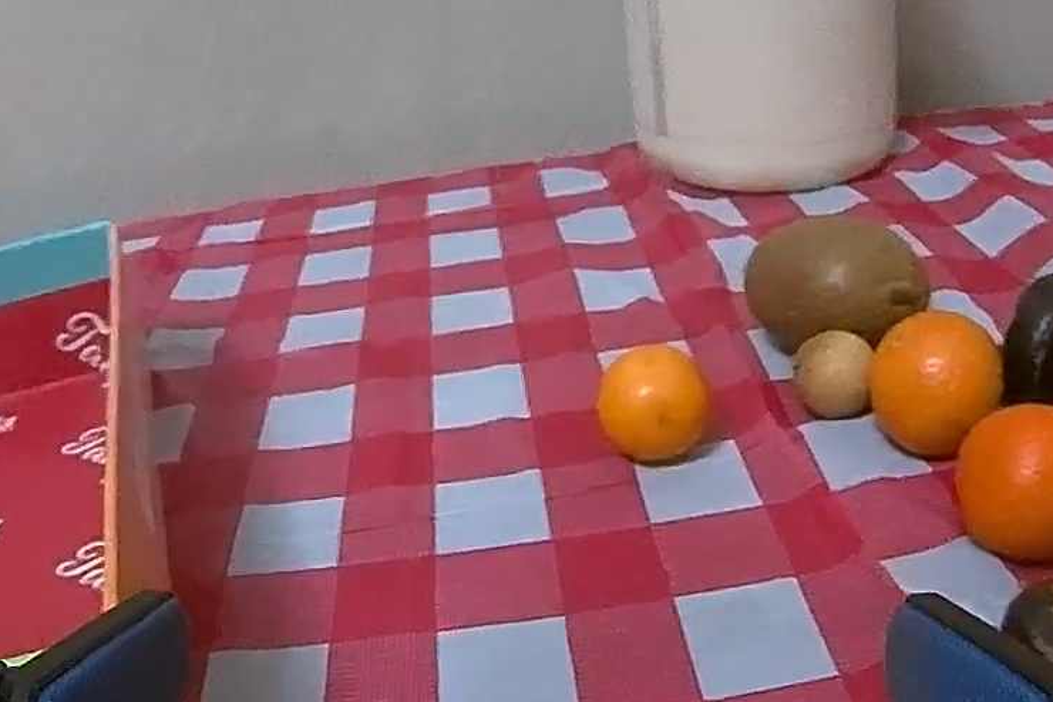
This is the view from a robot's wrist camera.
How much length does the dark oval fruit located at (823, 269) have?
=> 2 in
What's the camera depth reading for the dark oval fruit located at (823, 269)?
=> 12 in
